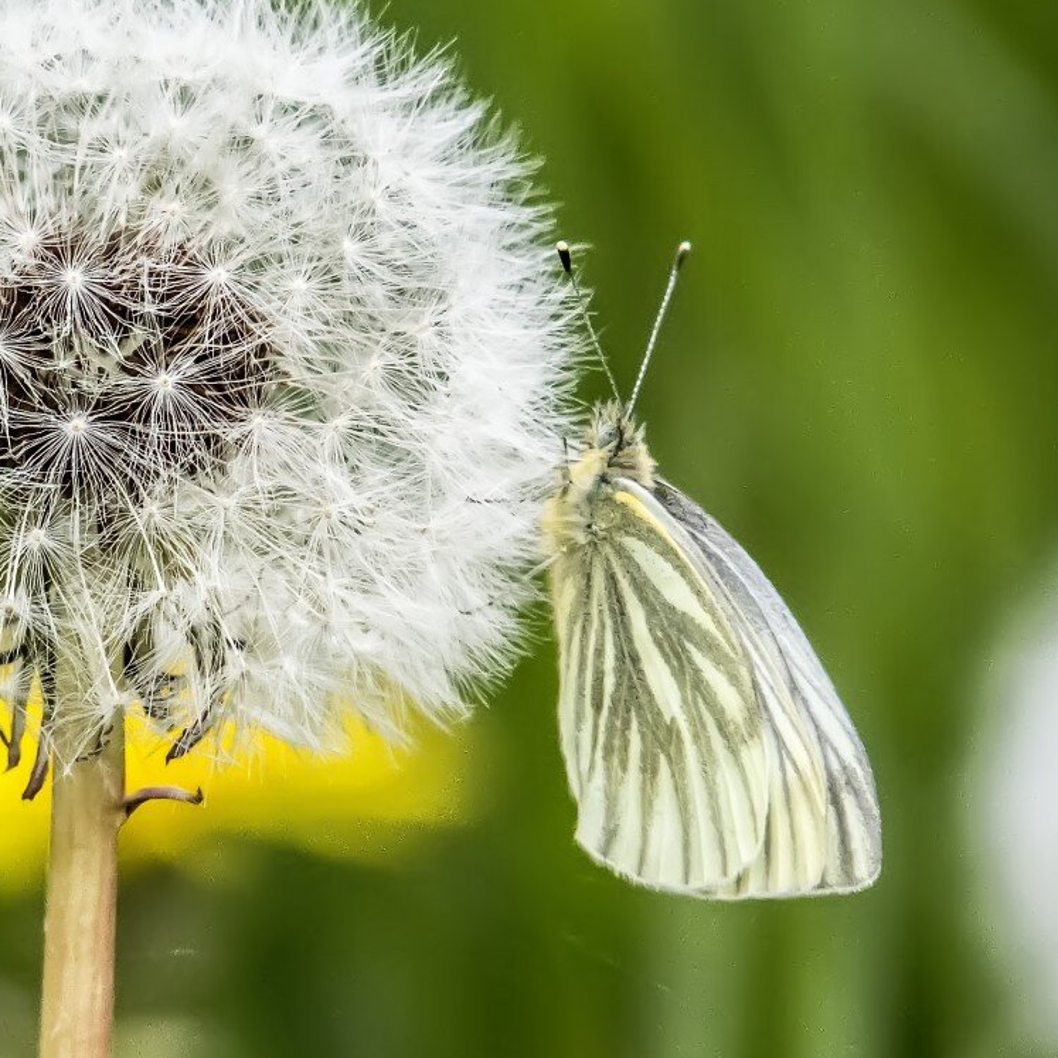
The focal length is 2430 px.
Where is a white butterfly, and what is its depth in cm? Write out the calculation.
Location: (691, 690)
Edge pixels: (564, 247), (783, 894)
Size in the image = sqrt((783 - 564)^2 + (894 - 247)^2) = 683 px
Actual size ≈ 3.2 cm
Distance = focal length * actual size / size in the image = 2430 * 3.2 / 683 = 11.4 cm
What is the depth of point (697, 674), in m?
0.115
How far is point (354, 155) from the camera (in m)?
0.111
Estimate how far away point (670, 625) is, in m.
0.115
